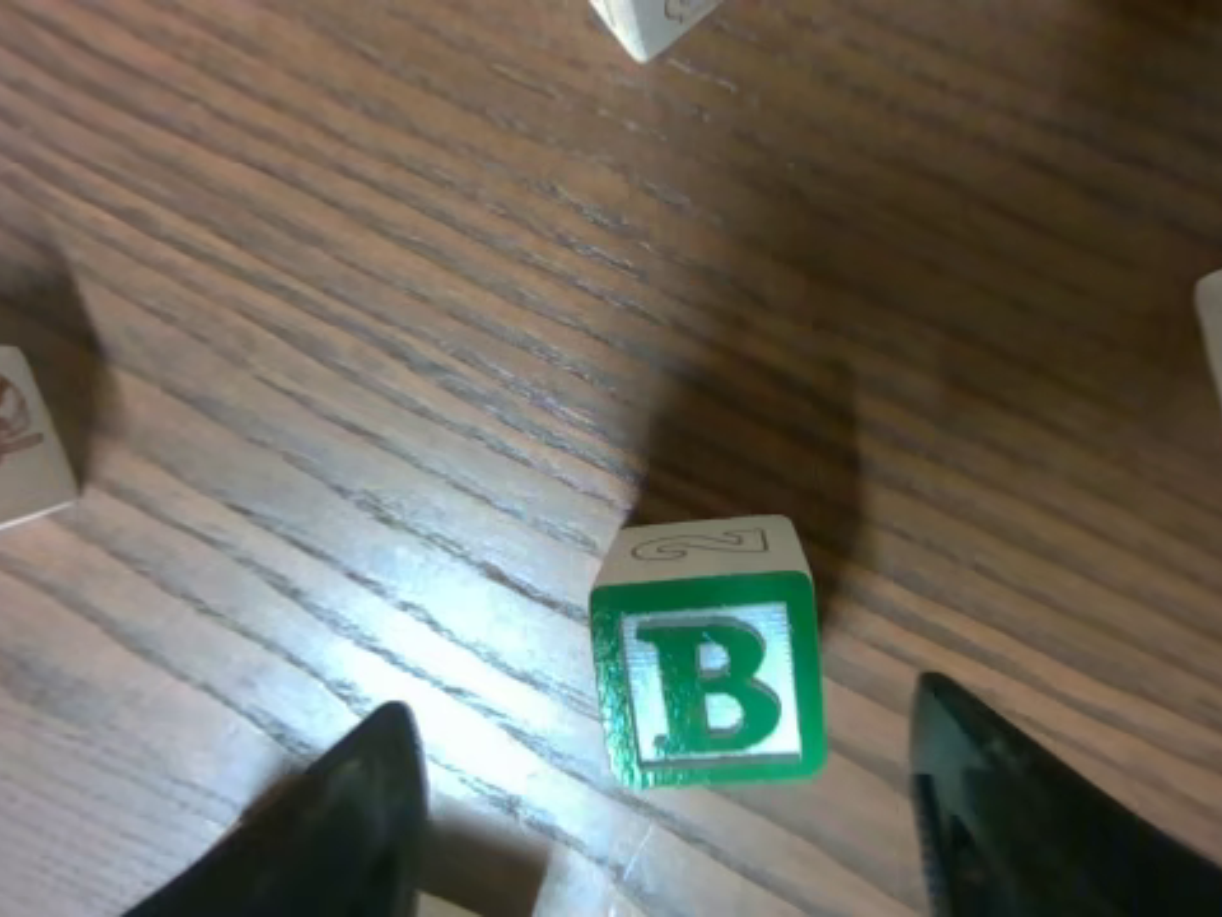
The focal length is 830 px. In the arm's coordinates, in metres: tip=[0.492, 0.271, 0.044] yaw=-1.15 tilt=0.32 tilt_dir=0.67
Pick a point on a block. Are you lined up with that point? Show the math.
Block: at (703, 587)
Where the gripper would land: (650, 700)
Offset right in the image ≈ 0.007 m
Offset up in the image ≈ 0.016 m
Image right, in the arm's axes = (cos(yaw), sin(yaw)) = (cos(-1.15), sin(-1.15)) = (0.408, -0.913)
Image up, in the arm's axes = (-sin(yaw), cos(yaw)) = (0.913, 0.408)
Move = offset right * image right + offset up * image up = 0.007 * (0.408, -0.913) + 0.016 * (0.913, 0.408) = (0.017, 0.000) m
Goal = tip + move = (0.492, 0.271) + (0.017, 0.000) = (0.509, 0.271) m
Length of the move = sqrt(0.017^2 + 0.000^2) = 0.017 m
Lined up (within 0.02 m)? 0.017 < 0.02, so yes
